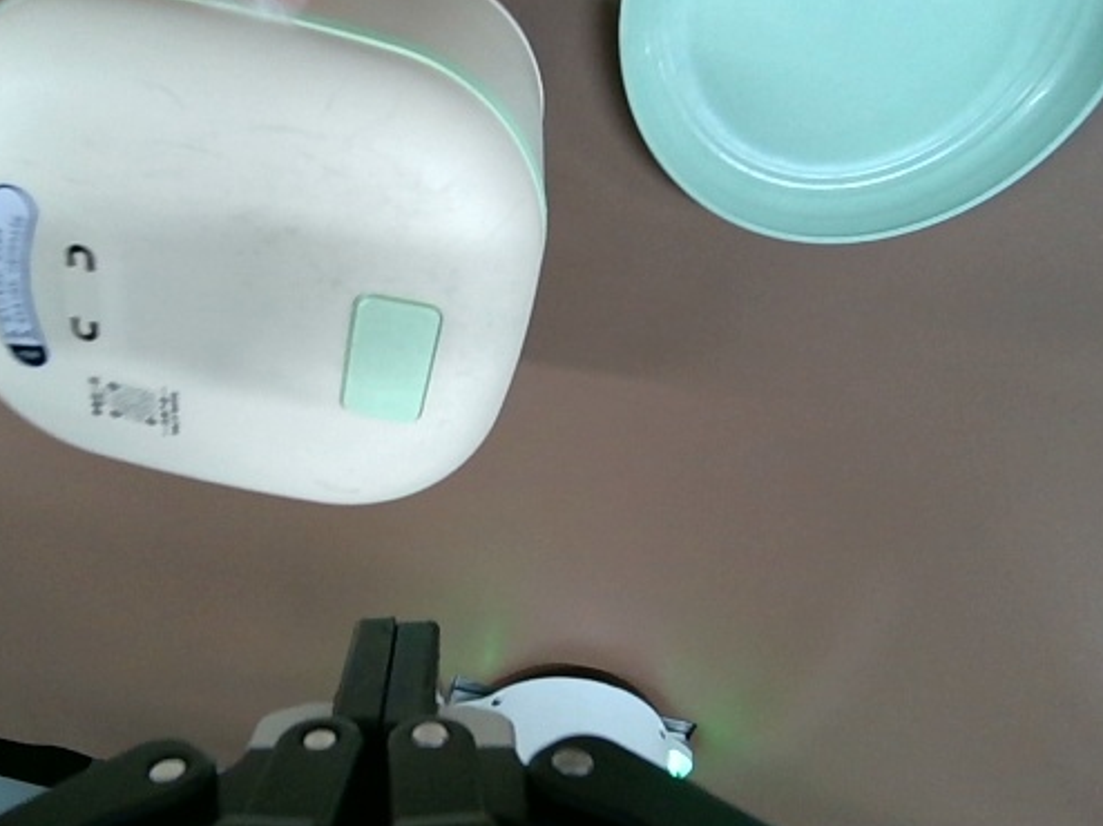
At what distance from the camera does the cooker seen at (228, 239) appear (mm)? Around 239mm.
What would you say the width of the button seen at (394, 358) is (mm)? Maybe 26mm.
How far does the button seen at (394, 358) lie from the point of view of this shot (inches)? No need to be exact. That's 10in.
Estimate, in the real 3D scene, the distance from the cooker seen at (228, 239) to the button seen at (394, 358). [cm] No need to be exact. About 6cm, straight-line.
